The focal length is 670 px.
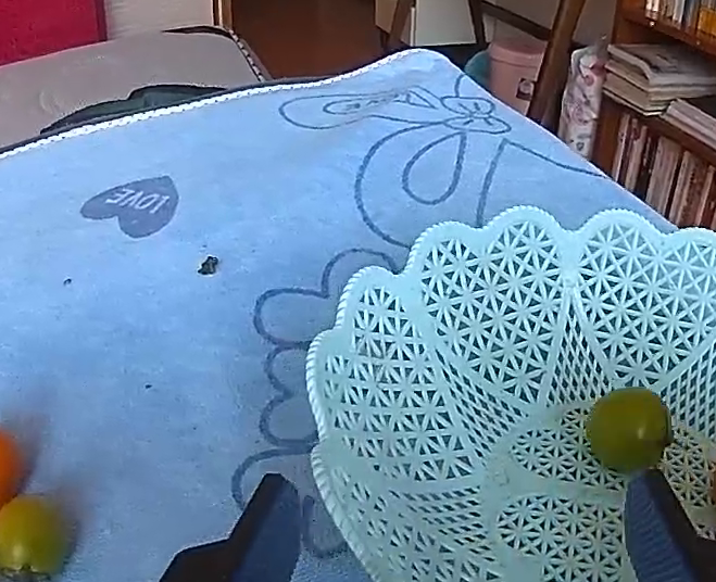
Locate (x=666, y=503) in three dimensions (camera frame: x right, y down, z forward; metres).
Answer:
(0.048, 0.034, 0.094)

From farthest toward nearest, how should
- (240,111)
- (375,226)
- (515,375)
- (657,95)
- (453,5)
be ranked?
(453,5) → (657,95) → (240,111) → (375,226) → (515,375)

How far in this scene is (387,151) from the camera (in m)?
0.420

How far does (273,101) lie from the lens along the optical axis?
0.517 meters

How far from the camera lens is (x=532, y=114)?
69.69 inches

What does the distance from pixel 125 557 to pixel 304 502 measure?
67mm

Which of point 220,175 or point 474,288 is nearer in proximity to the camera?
point 474,288

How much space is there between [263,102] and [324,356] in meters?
0.378

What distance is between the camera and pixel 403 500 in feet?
0.610

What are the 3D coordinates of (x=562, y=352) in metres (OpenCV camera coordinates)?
(0.080, 0.024, 0.255)

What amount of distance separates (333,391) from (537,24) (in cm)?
246.2

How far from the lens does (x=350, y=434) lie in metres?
0.183

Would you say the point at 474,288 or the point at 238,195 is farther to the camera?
the point at 238,195

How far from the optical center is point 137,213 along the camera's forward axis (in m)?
0.383

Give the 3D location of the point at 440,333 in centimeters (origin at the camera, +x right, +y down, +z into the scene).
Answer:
(2.9, 1.5, 23.8)

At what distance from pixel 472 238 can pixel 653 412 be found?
0.092m

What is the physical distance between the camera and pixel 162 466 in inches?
9.41

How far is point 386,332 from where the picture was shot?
8.68 inches

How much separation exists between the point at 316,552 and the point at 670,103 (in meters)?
1.648

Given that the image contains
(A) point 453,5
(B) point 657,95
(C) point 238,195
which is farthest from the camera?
(A) point 453,5

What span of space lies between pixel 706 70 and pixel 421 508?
5.678ft

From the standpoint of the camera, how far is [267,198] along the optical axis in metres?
0.383

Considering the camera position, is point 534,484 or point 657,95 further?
point 657,95
